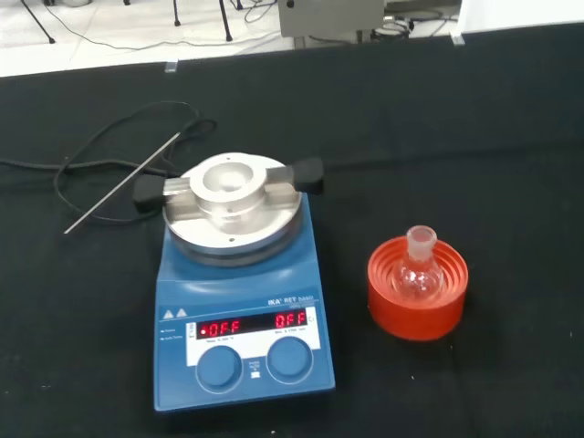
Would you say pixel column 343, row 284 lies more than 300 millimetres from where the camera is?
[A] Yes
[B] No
A

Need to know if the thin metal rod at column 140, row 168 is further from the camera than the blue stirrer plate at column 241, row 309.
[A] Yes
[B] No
A

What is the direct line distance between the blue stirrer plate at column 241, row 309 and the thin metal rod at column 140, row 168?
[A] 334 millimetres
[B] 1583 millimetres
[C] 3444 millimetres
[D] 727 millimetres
A

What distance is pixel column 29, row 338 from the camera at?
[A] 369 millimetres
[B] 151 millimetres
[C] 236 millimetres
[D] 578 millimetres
D

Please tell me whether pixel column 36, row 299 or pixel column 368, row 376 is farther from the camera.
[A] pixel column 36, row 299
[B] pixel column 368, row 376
A

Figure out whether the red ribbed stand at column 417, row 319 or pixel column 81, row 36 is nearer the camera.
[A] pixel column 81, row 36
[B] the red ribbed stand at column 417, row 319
B

